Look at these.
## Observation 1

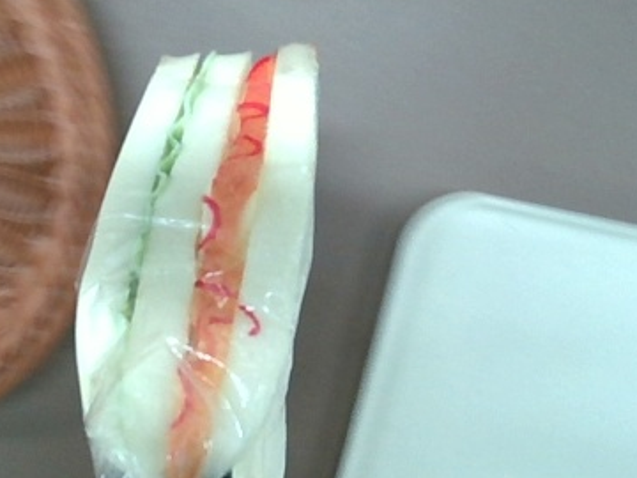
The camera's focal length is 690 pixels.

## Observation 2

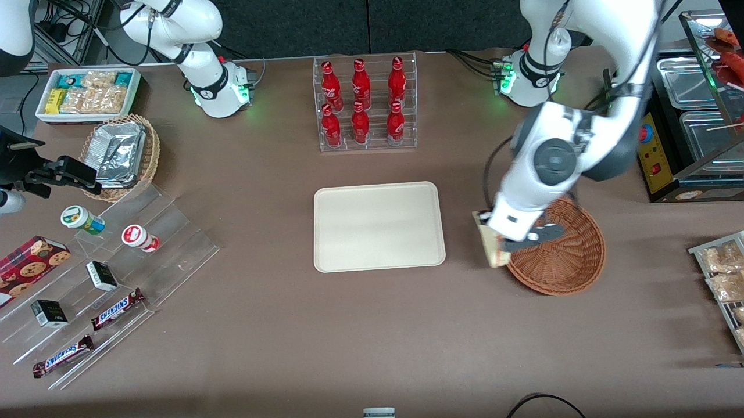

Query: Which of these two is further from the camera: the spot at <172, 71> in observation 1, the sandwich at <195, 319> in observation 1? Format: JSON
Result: {"answer": "spot at <172, 71> in observation 1"}
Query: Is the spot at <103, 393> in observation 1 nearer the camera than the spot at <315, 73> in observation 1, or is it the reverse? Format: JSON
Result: {"answer": "spot at <103, 393> in observation 1"}
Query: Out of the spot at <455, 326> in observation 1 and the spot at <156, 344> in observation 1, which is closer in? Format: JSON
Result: {"answer": "spot at <156, 344> in observation 1"}
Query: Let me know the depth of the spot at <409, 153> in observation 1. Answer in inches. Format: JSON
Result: {"answer_in": 13.8}
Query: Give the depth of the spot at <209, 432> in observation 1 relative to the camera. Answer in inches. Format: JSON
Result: {"answer_in": 4.9}
